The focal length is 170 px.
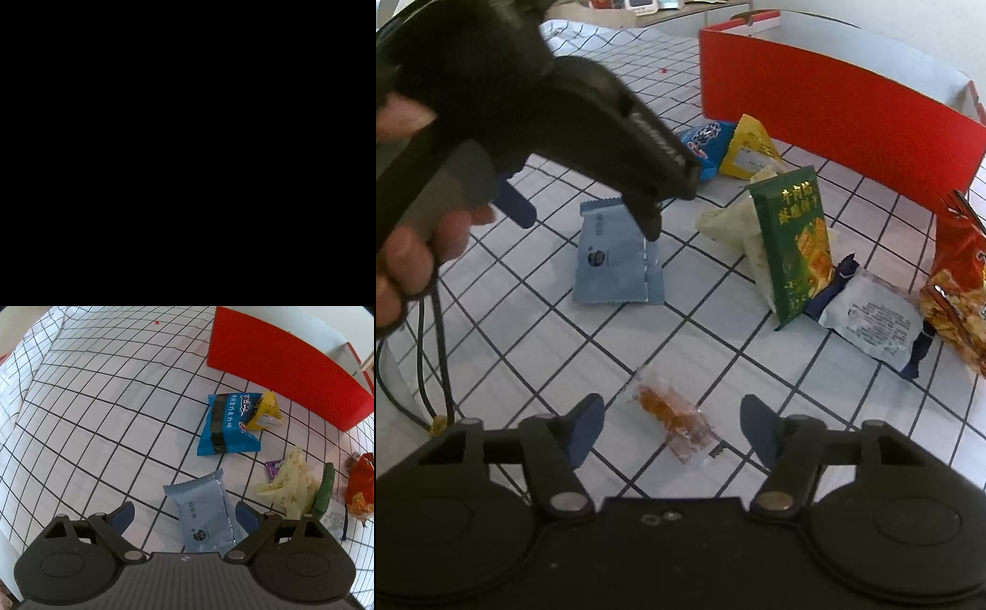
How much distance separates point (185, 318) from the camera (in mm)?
292

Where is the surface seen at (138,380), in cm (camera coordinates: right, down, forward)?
(-6.7, -11.8, 22.5)

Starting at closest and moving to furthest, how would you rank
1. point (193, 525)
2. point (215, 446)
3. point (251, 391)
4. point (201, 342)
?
point (193, 525) < point (215, 446) < point (251, 391) < point (201, 342)

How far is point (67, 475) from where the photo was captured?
17.8 centimetres

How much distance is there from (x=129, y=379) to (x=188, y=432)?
122 mm

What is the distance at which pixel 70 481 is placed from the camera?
0.176 meters

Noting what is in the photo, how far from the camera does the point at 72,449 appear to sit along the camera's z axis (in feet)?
0.620

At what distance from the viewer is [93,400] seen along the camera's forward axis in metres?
0.213

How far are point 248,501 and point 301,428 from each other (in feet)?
0.467

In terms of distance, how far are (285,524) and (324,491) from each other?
0.233ft

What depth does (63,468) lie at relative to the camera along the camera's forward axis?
18.1cm

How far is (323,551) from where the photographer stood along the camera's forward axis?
0.160 ft

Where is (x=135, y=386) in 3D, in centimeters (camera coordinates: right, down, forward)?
(-7.0, -10.5, 22.1)

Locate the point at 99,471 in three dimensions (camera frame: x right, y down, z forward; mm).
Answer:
(-99, 10, 182)

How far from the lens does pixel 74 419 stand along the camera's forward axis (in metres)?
0.202

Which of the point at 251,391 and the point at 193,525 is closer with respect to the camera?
the point at 193,525

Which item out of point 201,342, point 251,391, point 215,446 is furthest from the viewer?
point 201,342

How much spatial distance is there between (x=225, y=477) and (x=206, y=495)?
0.129ft

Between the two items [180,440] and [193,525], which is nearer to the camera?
[193,525]

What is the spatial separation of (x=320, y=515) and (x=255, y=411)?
131 mm

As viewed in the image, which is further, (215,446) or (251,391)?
(251,391)

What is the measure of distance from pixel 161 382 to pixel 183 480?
140mm

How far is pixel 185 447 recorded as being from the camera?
0.644 feet
